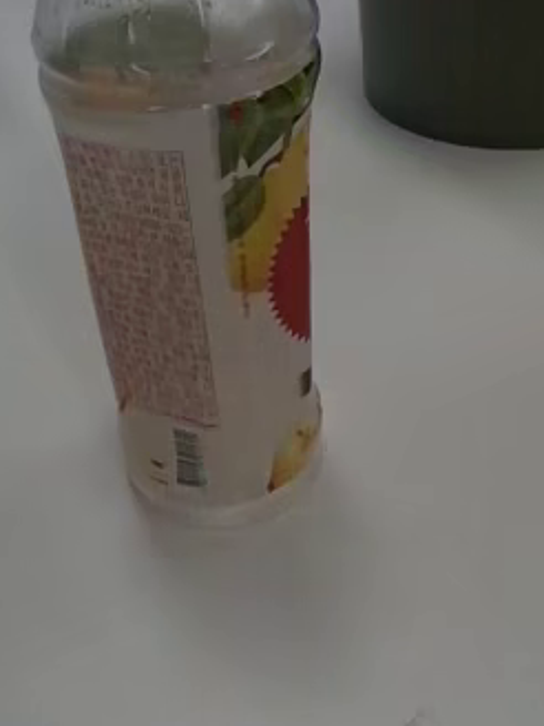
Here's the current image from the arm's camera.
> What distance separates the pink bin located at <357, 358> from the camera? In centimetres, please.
The camera can't see the pink bin from here.
